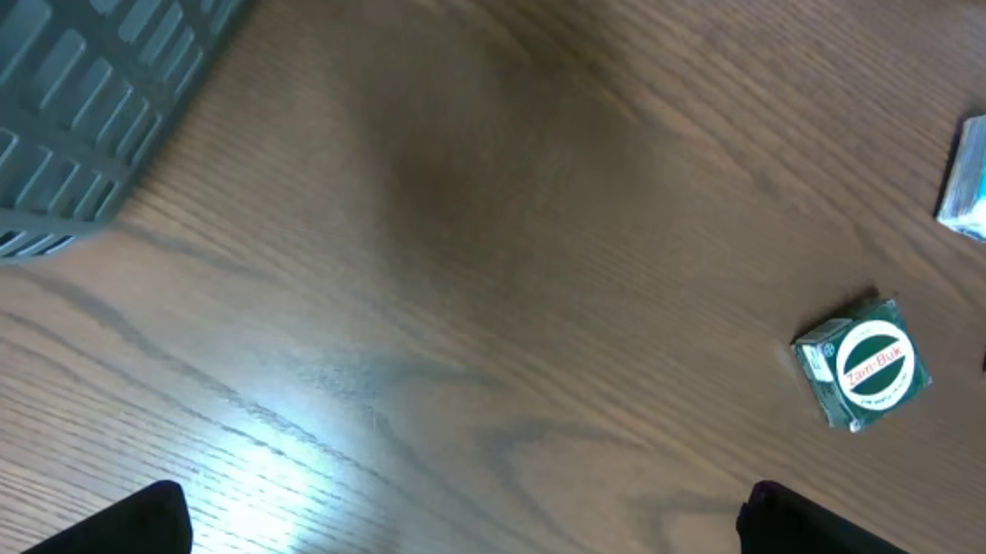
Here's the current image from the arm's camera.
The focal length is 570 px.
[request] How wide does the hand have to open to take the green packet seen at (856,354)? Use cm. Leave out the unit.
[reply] 6.8
